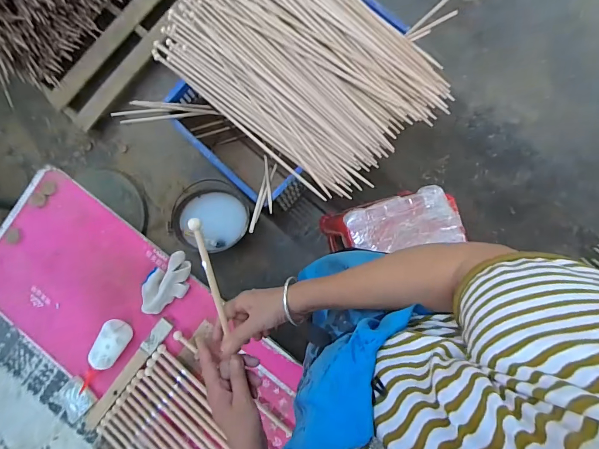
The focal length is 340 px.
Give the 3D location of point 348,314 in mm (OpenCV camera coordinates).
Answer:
(66, 123, 480)

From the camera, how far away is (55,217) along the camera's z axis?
74.9 centimetres

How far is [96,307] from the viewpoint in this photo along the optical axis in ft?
2.539

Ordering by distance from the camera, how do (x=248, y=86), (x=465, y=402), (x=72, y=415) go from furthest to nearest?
(x=248, y=86)
(x=72, y=415)
(x=465, y=402)

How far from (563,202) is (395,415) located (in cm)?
142.1

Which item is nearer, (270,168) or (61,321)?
(61,321)

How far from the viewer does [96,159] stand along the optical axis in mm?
1390

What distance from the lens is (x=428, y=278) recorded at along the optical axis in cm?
38.0

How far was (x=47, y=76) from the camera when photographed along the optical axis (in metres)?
1.283

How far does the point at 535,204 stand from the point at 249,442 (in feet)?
4.265

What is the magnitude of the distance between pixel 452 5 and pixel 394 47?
1.959 ft

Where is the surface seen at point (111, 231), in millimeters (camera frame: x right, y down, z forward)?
(-433, 15, 753)

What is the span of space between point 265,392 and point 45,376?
51.9 centimetres

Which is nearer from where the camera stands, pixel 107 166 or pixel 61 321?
pixel 61 321

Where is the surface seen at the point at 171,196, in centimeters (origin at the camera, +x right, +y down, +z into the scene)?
(-54.3, -11.7, 140.4)

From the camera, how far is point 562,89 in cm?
134.1

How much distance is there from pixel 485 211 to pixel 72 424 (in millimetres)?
1421

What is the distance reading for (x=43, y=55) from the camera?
1.244 m

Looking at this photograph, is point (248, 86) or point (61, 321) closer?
point (61, 321)

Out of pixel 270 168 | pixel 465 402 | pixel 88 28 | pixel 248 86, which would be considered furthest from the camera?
pixel 88 28

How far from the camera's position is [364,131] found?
3.119 feet

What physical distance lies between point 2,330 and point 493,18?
6.177 feet

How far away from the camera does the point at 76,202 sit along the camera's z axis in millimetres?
744
